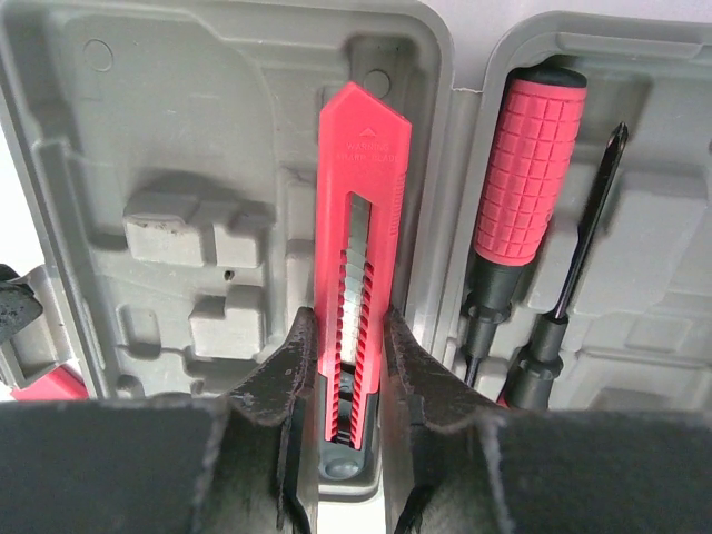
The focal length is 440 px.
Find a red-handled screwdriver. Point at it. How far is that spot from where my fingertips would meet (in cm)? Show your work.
Where the fingertips would meet: pixel (354, 315), depth ≈ 14.9 cm
Red-handled screwdriver: pixel (542, 110), depth ≈ 10.9 cm
Forward = object depth - fingertip depth = 10.9 - 14.9 = -4.0 cm
Right of the fingertips ≈ 4.8 cm
Down from the fingertips ≈ -5.6 cm
Straight-line distance = √(forward² + right² + down²) = √((-4.0)² + 4.8² + (-5.6)²) = 8.4 cm
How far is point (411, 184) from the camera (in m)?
0.128
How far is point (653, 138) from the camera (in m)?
0.123
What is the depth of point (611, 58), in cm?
11.0
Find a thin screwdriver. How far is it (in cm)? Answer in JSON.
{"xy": [527, 389], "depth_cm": 16.0}
